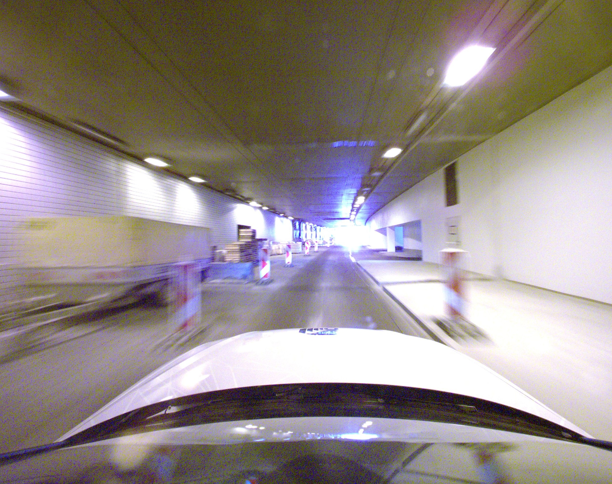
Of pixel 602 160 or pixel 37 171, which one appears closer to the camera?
pixel 602 160

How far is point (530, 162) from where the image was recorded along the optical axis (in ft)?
18.6

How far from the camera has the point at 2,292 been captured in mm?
5148

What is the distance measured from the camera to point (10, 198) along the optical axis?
5.33 m

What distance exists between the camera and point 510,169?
628cm

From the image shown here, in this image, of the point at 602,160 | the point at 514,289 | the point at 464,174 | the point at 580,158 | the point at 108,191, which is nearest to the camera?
the point at 602,160

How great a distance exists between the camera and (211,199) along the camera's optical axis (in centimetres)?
1395

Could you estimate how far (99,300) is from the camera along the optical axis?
5.60 meters

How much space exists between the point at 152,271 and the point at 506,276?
8935 millimetres

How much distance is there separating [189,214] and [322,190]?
7397mm

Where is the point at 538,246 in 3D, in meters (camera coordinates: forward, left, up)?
(5.56, -5.62, -0.09)

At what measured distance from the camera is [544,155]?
5276 millimetres

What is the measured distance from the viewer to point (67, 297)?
448cm

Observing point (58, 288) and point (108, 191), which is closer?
point (58, 288)

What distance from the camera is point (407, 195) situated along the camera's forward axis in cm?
1511

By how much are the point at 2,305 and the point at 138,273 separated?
3.23 metres

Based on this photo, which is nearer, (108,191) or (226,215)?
(108,191)

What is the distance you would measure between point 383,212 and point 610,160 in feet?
64.3

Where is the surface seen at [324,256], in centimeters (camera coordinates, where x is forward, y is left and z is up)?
(1915, -155, -117)

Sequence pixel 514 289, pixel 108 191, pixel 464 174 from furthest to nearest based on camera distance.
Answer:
pixel 464 174 → pixel 108 191 → pixel 514 289

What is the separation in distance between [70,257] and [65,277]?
0.38 meters

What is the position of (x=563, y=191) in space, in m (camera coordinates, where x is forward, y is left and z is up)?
(4.88, -5.52, 1.06)

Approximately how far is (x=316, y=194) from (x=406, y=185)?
18.8 ft
